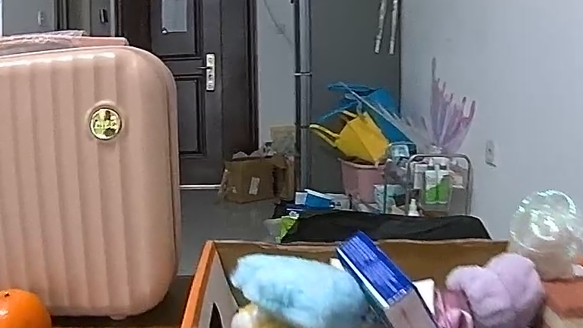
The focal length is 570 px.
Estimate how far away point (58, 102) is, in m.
0.428
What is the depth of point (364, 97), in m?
2.538
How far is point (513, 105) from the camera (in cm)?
160.0
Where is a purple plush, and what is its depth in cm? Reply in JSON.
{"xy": [503, 292], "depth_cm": 34.2}
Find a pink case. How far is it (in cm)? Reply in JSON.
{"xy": [33, 173], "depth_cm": 44.5}
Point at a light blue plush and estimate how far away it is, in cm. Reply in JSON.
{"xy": [313, 296], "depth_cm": 31.7}
